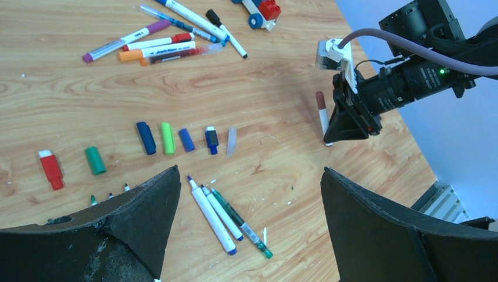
<question>you're the gripper. is the green pen located at x=234, y=215 less than 80 millimetres from your fingertips?</question>
<answer>No.</answer>
<question>Distance from the jaw tips to the white pen located at x=208, y=211 along the approach axis?</question>
<answer>52 millimetres.</answer>
<question>Could you tell me how far to the left or right the white pen located at x=208, y=211 is from the fingers?</question>
<answer>55 millimetres left.</answer>
